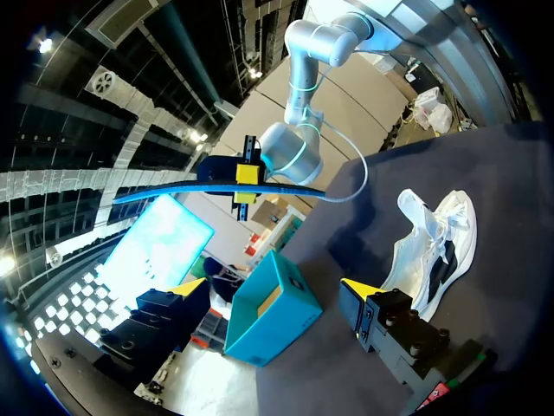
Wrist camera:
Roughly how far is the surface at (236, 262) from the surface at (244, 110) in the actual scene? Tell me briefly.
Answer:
It's about 6.8 ft.
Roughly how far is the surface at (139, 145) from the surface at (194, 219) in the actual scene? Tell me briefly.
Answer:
It's about 15.1 ft.
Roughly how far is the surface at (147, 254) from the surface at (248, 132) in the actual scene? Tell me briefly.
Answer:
It's about 5.8 ft.
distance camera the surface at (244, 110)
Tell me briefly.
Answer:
The depth is 6.7 ft.
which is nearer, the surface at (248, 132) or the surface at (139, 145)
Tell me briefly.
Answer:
the surface at (248, 132)
